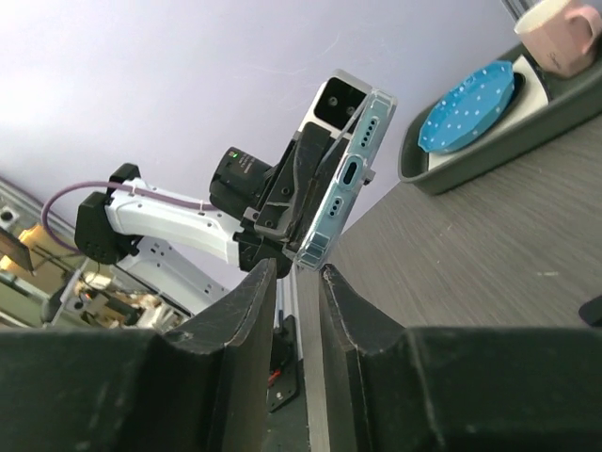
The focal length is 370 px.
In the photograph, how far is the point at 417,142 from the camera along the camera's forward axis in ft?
2.48

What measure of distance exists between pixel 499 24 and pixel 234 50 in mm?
543

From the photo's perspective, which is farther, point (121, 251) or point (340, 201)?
point (121, 251)

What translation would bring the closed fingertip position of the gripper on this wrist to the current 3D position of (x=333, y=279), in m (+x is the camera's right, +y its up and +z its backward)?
(0.013, 0.001, 0.029)

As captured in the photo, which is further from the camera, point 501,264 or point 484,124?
point 484,124

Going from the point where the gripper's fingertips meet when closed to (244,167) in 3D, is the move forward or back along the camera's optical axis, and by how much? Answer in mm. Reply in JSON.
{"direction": "forward", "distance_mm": 231}

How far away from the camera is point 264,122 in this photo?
0.80 m

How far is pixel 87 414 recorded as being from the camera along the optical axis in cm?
2.9

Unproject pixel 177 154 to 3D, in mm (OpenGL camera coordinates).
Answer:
(-279, 157, -820)

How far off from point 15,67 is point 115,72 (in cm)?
19.0

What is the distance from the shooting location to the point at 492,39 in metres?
0.76

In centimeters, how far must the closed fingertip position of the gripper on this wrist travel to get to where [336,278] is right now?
3.2

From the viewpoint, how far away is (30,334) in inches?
1.32

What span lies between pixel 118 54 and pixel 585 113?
2.641 feet

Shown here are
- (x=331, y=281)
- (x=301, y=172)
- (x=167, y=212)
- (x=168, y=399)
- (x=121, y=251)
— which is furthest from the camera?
(x=121, y=251)

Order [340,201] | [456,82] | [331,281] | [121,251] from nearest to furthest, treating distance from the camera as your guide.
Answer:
[331,281] < [340,201] < [121,251] < [456,82]

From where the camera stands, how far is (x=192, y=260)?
940mm

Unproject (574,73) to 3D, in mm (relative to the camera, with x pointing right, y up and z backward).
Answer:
(428, 238, -574)

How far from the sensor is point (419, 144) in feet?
2.33

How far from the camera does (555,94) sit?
0.58m

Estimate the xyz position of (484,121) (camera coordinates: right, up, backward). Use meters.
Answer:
(0.293, 0.168, -0.587)

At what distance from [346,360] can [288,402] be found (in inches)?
23.17

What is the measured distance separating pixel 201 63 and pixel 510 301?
0.69 metres

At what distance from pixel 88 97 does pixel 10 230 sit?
0.35 metres

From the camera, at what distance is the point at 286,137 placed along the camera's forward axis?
0.82 meters

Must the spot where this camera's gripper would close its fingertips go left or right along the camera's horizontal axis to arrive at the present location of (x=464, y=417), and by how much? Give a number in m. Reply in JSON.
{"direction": "right", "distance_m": 0.016}

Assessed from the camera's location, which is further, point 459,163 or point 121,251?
point 459,163
